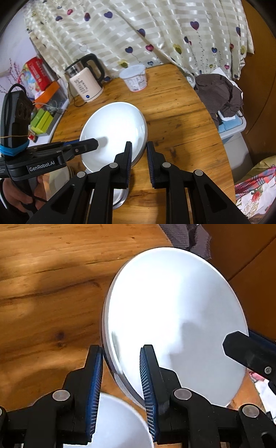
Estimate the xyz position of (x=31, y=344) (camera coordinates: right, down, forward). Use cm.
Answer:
(-12.0, 1.3, 23.4)

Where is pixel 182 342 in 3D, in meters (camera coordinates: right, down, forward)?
(0.034, 0.005, 0.172)

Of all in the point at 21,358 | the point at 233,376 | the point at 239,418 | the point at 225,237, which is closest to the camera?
the point at 239,418

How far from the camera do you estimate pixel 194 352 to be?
17.0 cm

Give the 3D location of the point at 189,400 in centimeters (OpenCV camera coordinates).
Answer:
(2.0, 2.5, 8.1)

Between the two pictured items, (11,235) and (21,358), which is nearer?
(21,358)

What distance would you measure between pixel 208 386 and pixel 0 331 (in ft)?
0.725

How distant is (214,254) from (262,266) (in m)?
0.259

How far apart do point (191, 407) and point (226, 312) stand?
10.7 cm

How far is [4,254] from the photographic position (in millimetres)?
252

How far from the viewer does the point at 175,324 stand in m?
0.171

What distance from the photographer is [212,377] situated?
15.9 centimetres

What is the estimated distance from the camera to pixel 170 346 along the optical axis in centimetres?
17.0

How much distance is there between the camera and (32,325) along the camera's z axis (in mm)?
242

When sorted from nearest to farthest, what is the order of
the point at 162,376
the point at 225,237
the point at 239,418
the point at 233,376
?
the point at 239,418 < the point at 162,376 < the point at 233,376 < the point at 225,237

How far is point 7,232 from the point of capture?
266 millimetres

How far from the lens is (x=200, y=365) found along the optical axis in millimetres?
166

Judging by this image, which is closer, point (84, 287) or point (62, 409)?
point (62, 409)

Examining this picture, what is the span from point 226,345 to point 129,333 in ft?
0.223

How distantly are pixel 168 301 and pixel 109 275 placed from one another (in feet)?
0.573

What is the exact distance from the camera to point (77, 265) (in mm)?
298

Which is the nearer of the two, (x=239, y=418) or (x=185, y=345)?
(x=239, y=418)

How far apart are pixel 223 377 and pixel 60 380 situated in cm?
16.9
